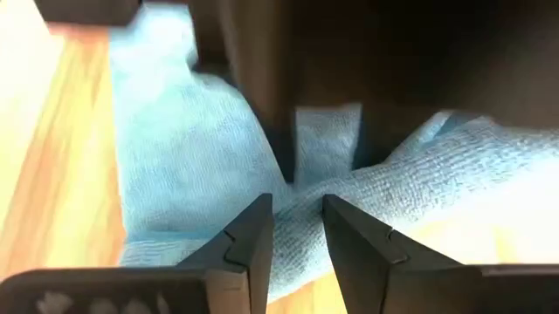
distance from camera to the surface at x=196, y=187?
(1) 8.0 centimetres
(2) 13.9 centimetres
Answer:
2
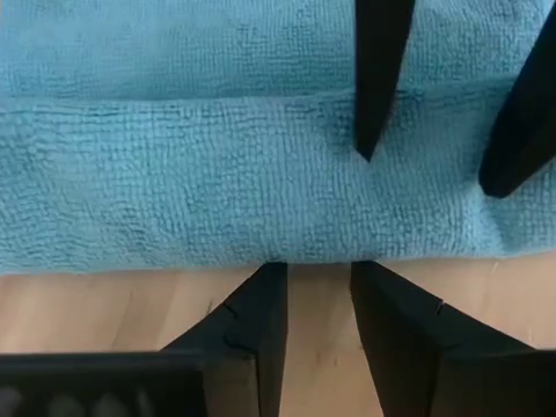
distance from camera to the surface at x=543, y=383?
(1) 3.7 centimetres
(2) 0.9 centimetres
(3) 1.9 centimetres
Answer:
1
